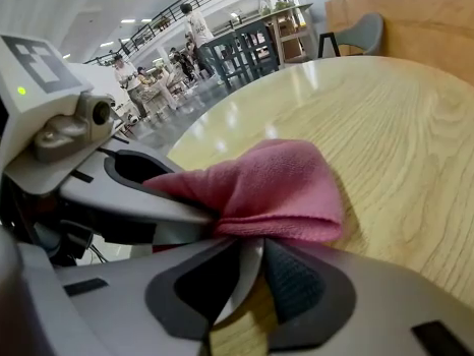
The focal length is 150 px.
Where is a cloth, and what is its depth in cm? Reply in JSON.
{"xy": [280, 190], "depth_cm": 10.7}
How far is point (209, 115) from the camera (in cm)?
33.7
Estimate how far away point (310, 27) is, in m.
1.423
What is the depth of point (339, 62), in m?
0.298
